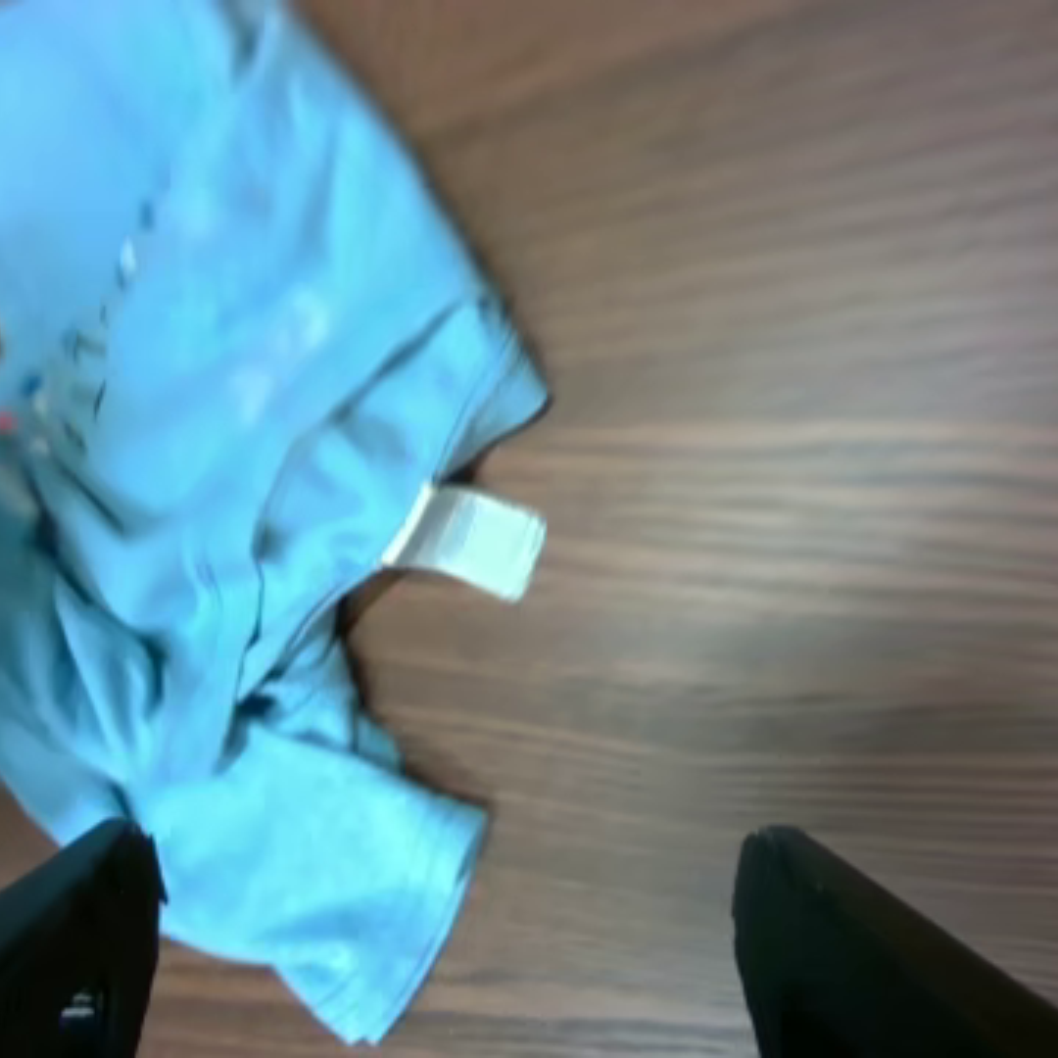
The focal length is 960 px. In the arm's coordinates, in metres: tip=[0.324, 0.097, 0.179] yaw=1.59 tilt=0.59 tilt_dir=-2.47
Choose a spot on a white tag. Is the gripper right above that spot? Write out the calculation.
White tag: pixel (468, 539)
Going straight down, the gripper lands at: (697, 671)
Gap right in the picture ~ -0.069 m
Gap up in the picture ~ 0.037 m
Picture right, in the arm's axes = (cos(yaw), sin(yaw)) = (cos(1.59), sin(1.59)) = (-0.019, 1.000)
Picture up, in the arm's axes = (-sin(yaw), cos(yaw)) = (-1.000, -0.019)
Move = gap right * picture right + gap up * picture up = -0.069 * (-0.019, 1.000) + 0.037 * (-1.000, -0.019) = (-0.036, -0.070) m
Goal = tip + move = (0.324, 0.097) + (-0.036, -0.070) = (0.288, 0.027) m
Length of the move = sqrt((-0.036)**2 + (-0.070)**2) = 0.079 m
Lined up (within 0.02 m)? 0.079 >= 0.02, so no
